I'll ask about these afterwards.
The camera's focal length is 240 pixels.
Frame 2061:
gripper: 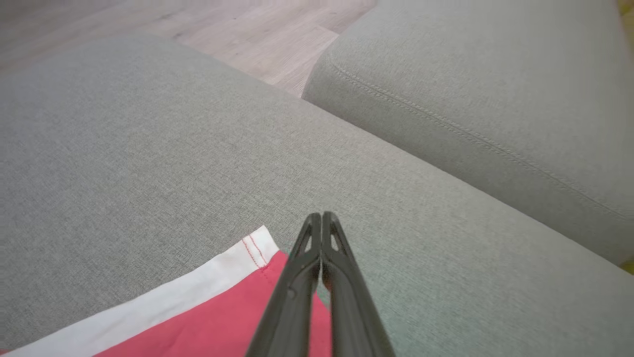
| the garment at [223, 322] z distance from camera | 14.7 cm |
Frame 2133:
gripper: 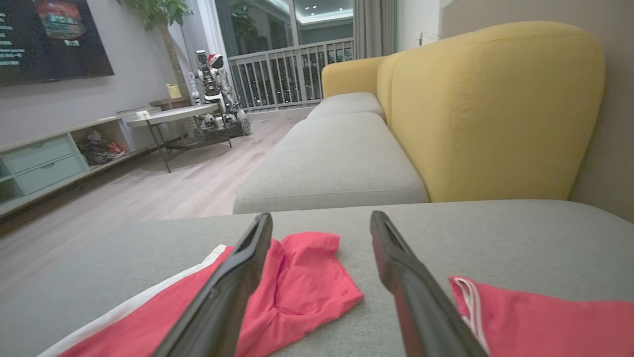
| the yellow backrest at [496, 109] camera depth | 49.6 cm |
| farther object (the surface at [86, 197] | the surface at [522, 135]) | the surface at [86, 197] |
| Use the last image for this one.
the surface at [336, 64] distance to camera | 274.6 cm |
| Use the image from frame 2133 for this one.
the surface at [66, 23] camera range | 200.6 cm |
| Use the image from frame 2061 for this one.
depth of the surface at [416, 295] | 16.2 cm |
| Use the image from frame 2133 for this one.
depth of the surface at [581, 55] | 43.0 cm |
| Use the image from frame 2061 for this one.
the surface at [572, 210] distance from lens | 28.1 cm |
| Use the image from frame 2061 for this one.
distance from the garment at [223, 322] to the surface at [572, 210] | 39.3 cm |
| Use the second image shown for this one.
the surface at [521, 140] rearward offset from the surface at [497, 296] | 27.6 cm |
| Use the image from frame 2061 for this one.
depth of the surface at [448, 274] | 17.1 cm |
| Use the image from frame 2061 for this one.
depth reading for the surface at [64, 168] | 21.3 cm |
